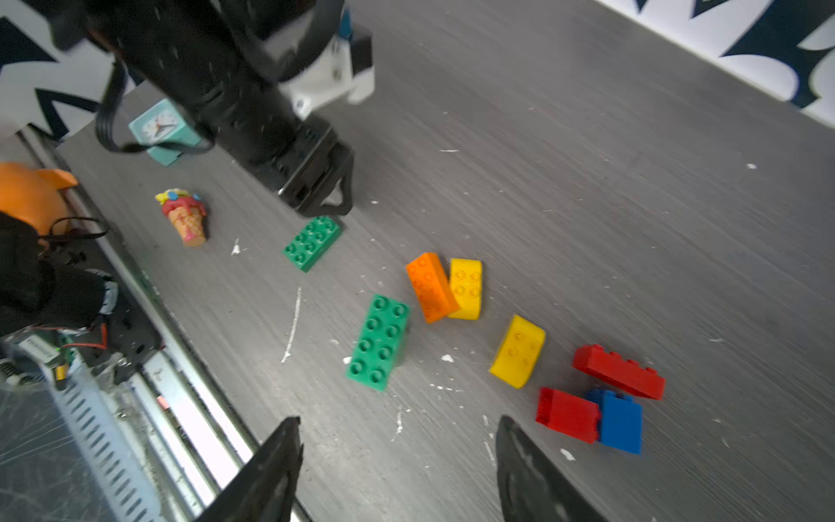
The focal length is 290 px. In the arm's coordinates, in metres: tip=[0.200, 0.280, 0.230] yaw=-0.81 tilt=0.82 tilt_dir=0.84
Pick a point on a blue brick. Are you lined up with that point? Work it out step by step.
Blue brick: at (622, 412)
Spot straight below the gripper: (423, 394)
Offset right in the image ~ 0.174 m
Offset up in the image ~ -0.011 m
Image right, in the arm's axes = (cos(yaw), sin(yaw)) = (cos(-0.81), sin(-0.81)) = (0.689, -0.724)
Image up, in the arm's axes = (-sin(yaw), cos(yaw)) = (0.724, 0.689)
Move = offset right * image right + offset up * image up = 0.174 * (0.689, -0.724) + (-0.011) * (0.724, 0.689) = (0.112, -0.134) m
Target = tip + move = (0.200, 0.280) + (0.112, -0.134) = (0.312, 0.146) m
Distance to move = sqrt(0.112**2 + (-0.134)**2) = 0.175 m
Lined up (within 0.02 m)? 0.175 >= 0.02, so no
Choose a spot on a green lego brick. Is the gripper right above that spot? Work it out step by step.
Green lego brick: at (375, 350)
Spot straight below the gripper: (423, 394)
Offset right in the image ~ -0.033 m
Offset up in the image ~ 0.033 m
Image right, in the arm's axes = (cos(yaw), sin(yaw)) = (cos(-0.81), sin(-0.81)) = (0.689, -0.724)
Image up, in the arm's axes = (-sin(yaw), cos(yaw)) = (0.724, 0.689)
Move = offset right * image right + offset up * image up = -0.033 * (0.689, -0.724) + 0.033 * (0.724, 0.689) = (0.001, 0.047) m
Target = tip + move = (0.200, 0.280) + (0.001, 0.047) = (0.201, 0.327) m
Distance to move = sqrt(0.001**2 + 0.047**2) = 0.047 m
Lined up (within 0.02 m)? 0.047 >= 0.02, so no
